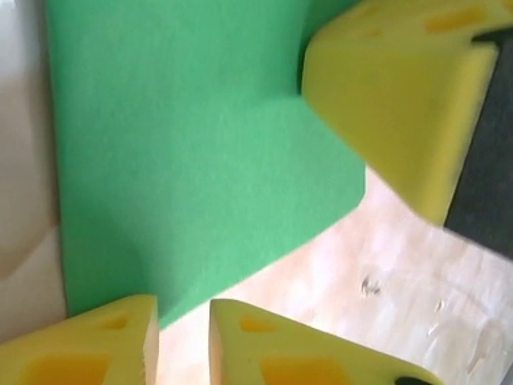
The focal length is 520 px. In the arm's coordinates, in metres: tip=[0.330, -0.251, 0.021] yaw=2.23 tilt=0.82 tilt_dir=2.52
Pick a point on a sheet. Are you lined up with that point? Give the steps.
Sheet: at (202, 61)
Going straight down, the gripper lands at: (162, 309)
Error right in the image: about 0.009 m
Error up in the image: about 0.046 m
Image right, in the arm's axes = (cos(yaw), sin(yaw)) = (cos(2.23), sin(2.23)) = (-0.612, 0.790)
Image up, in the arm's axes = (-sin(yaw), cos(yaw)) = (-0.790, -0.612)
Move = error right * image right + error up * image up = 0.009 * (-0.612, 0.790) + 0.046 * (-0.790, -0.612) = (-0.042, -0.021) m
Target = tip + move = (0.330, -0.251) + (-0.042, -0.021) = (0.288, -0.272) m
Length of the move = sqrt((-0.042)^2 + (-0.021)^2) = 0.047 m
Lined up (within 0.02 m)? 0.047 >= 0.02, so no
